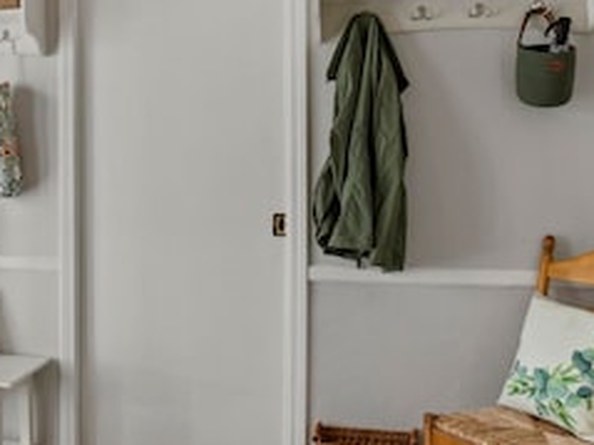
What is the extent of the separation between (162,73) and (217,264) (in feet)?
2.48

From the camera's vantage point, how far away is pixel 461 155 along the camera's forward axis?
2874 millimetres

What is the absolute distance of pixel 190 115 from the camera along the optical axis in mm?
2942

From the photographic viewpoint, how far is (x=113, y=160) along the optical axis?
2.99m

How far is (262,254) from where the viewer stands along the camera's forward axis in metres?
2.96

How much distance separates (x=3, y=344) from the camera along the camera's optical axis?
9.96ft

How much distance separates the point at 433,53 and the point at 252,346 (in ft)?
4.03

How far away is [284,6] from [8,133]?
1.15 m

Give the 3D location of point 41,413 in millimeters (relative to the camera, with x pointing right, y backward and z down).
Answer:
(-1019, -3049, 766)

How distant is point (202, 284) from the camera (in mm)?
2996

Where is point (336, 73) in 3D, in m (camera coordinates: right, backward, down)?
(0.12, -2.80, -0.52)

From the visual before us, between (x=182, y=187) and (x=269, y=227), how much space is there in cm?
36

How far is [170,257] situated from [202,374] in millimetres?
457

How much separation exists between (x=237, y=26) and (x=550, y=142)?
1133mm

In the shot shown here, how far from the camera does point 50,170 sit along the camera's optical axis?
2.98m

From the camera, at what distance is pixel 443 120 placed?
287cm

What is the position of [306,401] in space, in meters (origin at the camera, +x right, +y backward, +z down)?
(0.01, -2.96, 0.64)

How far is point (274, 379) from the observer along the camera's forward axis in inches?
118
